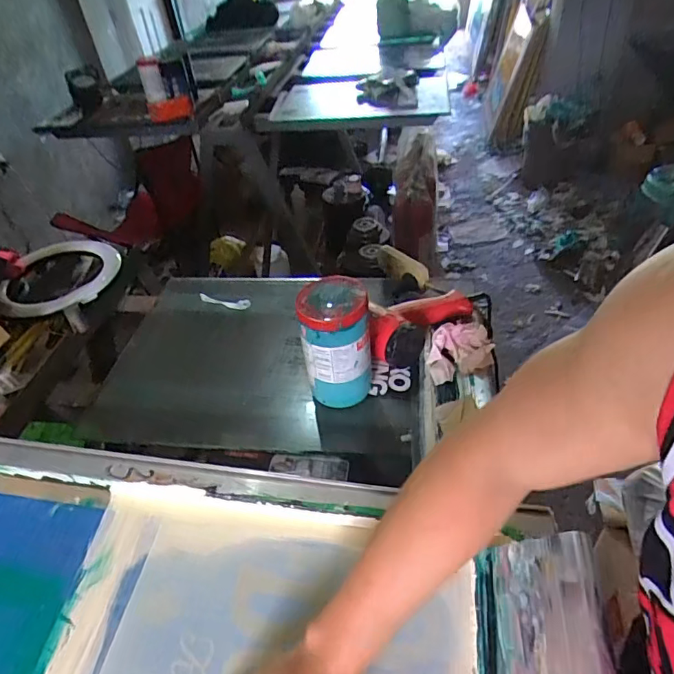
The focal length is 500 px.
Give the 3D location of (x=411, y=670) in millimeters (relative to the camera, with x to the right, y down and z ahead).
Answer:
(69, 311, 469)

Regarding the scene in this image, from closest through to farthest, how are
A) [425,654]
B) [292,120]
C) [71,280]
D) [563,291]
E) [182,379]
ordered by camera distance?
1. [425,654]
2. [182,379]
3. [71,280]
4. [292,120]
5. [563,291]

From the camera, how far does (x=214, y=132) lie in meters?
1.911

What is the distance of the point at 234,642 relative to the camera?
491 millimetres

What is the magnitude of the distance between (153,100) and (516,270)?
6.076ft

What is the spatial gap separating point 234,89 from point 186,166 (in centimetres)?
52.2

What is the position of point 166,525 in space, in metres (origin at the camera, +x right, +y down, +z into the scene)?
(-0.194, 0.215, 0.574)

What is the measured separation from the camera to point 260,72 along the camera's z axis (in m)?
1.948

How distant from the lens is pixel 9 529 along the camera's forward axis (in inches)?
22.88

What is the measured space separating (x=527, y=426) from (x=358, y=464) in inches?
14.24

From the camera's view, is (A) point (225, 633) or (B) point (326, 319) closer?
(A) point (225, 633)

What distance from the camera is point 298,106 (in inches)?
75.55

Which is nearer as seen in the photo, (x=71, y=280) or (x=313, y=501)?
(x=313, y=501)

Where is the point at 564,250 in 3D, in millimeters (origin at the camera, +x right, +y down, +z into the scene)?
(1221, -462, 2697)

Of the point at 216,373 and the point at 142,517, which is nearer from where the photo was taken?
the point at 142,517

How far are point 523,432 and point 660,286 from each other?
5.49 inches

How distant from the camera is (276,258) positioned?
7.364ft

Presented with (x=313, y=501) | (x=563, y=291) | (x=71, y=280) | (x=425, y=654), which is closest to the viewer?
(x=425, y=654)

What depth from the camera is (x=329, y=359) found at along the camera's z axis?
0.666 metres

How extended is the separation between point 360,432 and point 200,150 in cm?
172.7

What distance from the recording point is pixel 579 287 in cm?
249.7

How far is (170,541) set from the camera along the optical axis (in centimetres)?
56.4

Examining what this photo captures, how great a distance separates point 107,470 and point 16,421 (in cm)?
39.8
